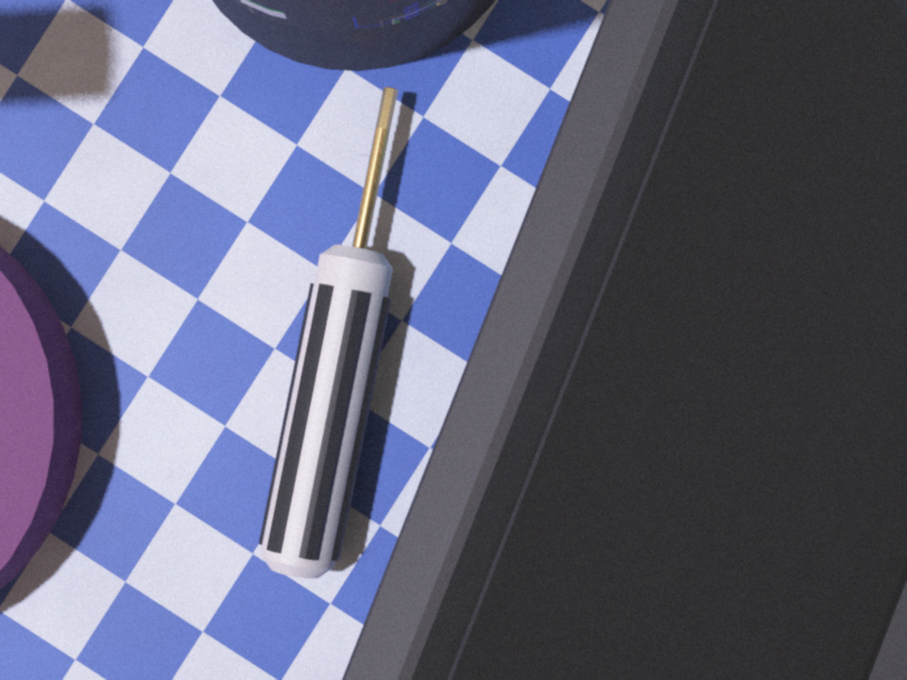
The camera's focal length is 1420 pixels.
Question: What's the camera's distance to pixel x=354, y=409? In centimeters, please. No need to be exact.
Answer: approximately 33 centimetres

Question: What's the camera depth reading for the screwdriver near x=331, y=392? In centimeters, please. No need to be exact.
Answer: approximately 33 centimetres

Question: Distance of pixel x=489, y=312 from the lens? In centimeters, please. No need to be exact.
Answer: approximately 16 centimetres

Question: What distance is pixel x=193, y=167 from the camera at? In centimeters, please. No need to be exact.
Answer: approximately 35 centimetres

Question: Which is nearer to us in this shot, pixel x=7, y=286 or pixel x=504, y=503?
Answer: pixel x=504, y=503

